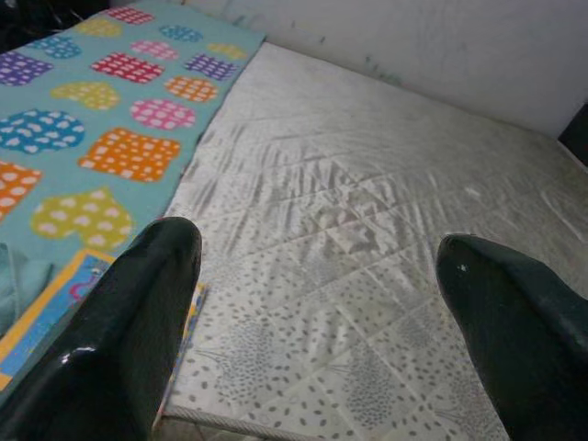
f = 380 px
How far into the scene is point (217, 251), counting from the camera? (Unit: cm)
55.9cm.
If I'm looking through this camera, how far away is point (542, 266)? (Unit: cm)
7.5cm.
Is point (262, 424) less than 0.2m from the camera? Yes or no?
No.
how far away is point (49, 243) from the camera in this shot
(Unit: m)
0.483m.
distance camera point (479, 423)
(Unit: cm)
46.8cm.
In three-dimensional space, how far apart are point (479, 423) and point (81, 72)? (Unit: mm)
982mm.
